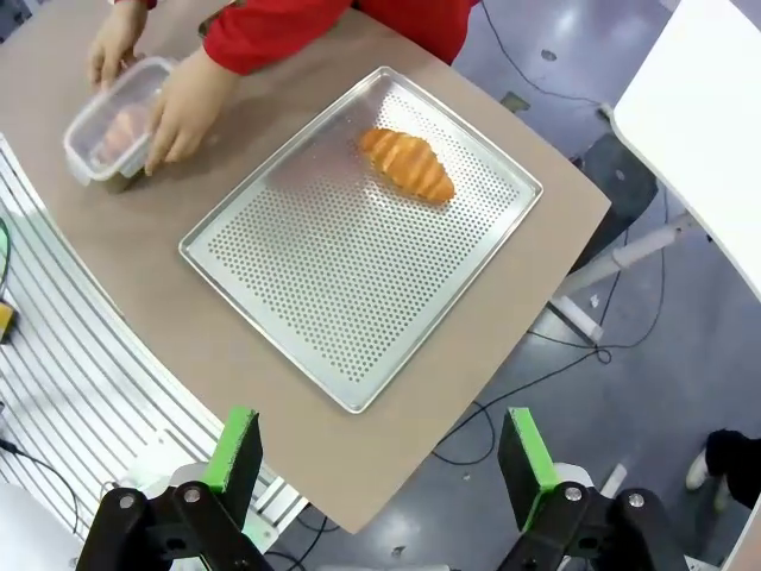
What's smaller in real life, the perforated silver tray located at (345, 268) or the croissant-shaped bread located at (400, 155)? The croissant-shaped bread.
In the image, to move the croissant-shaped bread to the perforated silver tray located at (345, 268), is the direction down or up? Down.
